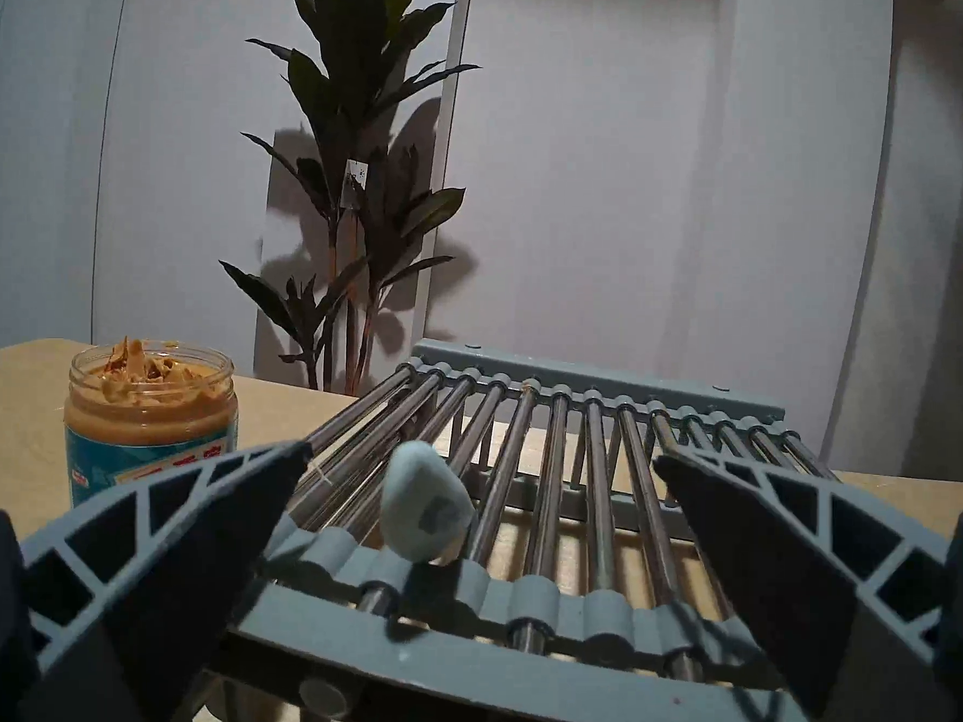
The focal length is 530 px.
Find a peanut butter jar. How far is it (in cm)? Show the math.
Pixel: (151, 404)
Edges: (64, 425), (237, 407)
Apparent size = √((237 - 64)² + (425 - 407)²) = 174 px
Physical size ≈ 7.2 cm
Depth = focal length × physical size / apparent size = 530 × 7.2 / 174 = 21.9 cm
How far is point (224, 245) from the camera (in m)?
1.783
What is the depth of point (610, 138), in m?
1.654
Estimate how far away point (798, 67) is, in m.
1.410
